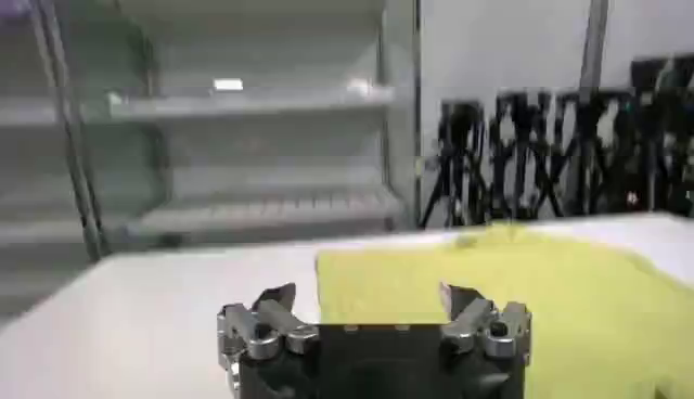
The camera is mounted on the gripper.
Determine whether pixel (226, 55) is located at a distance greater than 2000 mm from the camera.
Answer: No
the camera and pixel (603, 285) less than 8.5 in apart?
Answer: No
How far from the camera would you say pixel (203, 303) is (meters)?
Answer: Close to 0.517 m.
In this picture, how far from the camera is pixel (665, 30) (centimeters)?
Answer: Close to 174.7 cm.
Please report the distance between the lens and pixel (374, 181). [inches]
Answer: It's roughly 59.0 in from the lens.
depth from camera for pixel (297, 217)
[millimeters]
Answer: About 1157 mm from the camera.
